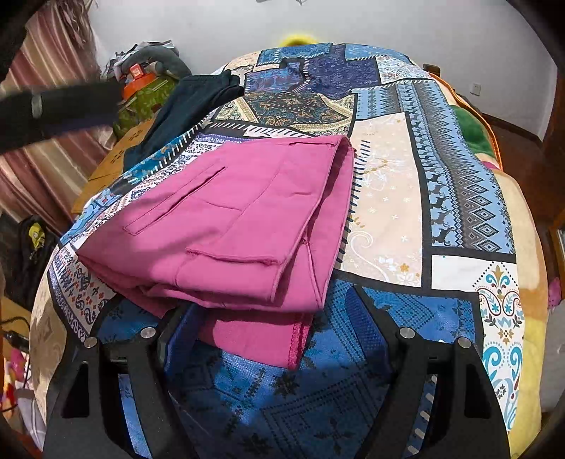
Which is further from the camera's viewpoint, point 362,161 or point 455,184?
point 362,161

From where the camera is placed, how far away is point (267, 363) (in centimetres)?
9.3

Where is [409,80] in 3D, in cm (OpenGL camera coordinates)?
(27.4, 31.5, -30.2)

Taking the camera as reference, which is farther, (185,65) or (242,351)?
(185,65)

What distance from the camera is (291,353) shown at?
0.094 m

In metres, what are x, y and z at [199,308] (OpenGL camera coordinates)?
(-0.037, -0.036, -0.096)

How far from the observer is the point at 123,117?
1.251 meters

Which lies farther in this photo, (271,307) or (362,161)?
(362,161)

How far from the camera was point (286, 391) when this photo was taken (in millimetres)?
83

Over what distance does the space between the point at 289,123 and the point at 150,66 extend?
163.7 cm

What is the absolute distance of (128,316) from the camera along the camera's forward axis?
9.9 centimetres

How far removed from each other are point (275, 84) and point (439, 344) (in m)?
0.672

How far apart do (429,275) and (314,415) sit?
110mm

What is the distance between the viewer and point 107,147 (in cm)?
132.3

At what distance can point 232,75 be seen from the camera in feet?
1.480

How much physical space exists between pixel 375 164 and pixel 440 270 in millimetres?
136

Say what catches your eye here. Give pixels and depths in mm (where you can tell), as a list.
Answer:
- patchwork bedspread [388,198]: 169 mm
- pink pants [226,226]

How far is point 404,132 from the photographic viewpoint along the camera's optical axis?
0.818 feet
